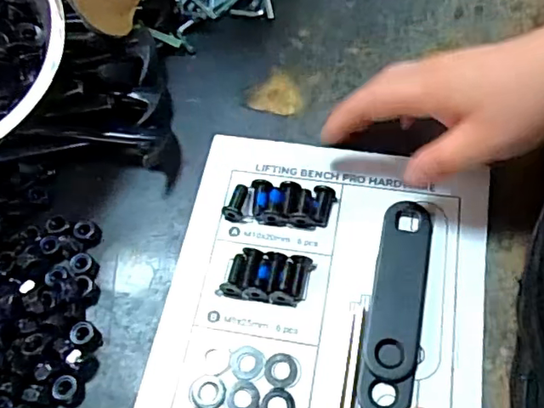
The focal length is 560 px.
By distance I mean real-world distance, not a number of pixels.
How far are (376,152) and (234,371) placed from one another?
0.572 ft

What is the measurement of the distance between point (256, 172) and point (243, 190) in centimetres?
2.3

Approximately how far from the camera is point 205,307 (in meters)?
0.348

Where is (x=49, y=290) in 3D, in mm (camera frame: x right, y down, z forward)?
(-140, 54, 352)

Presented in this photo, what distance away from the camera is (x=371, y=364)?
1.050ft

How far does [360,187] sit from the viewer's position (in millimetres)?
379

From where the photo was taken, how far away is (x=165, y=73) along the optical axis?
440 mm

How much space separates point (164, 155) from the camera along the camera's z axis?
1.309 feet

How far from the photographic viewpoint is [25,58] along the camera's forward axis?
1.201 feet

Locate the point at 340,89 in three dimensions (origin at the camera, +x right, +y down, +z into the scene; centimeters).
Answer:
(5.2, -8.7, 42.8)

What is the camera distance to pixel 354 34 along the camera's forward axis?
453mm

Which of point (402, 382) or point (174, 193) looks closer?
point (402, 382)

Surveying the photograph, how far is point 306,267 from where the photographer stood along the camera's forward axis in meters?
0.355

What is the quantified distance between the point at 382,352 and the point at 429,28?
10.49 inches

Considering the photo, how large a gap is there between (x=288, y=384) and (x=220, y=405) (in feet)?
0.133

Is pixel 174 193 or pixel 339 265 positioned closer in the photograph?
pixel 339 265

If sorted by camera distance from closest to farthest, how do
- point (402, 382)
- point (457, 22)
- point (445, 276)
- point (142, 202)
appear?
point (402, 382) → point (445, 276) → point (142, 202) → point (457, 22)

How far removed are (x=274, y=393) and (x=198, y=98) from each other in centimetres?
22.6

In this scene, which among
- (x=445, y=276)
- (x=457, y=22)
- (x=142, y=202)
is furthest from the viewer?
(x=457, y=22)

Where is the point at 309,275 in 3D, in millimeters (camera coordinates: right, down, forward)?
(24, 45, 352)

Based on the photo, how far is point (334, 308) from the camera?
34.0 centimetres

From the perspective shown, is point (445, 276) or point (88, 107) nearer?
point (445, 276)

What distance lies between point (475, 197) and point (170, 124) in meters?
0.226
